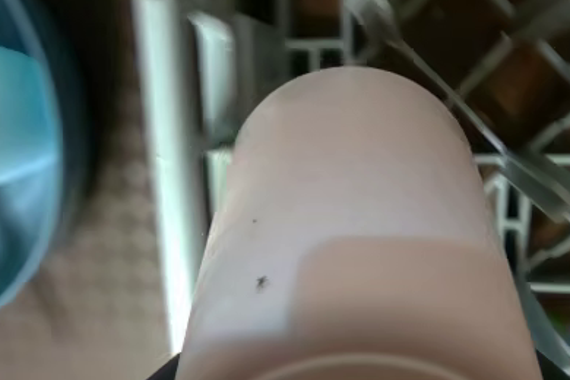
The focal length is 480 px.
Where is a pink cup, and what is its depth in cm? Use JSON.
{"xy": [358, 276], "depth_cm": 6.5}
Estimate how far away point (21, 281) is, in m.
0.21
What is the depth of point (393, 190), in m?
0.08
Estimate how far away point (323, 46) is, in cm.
19.7
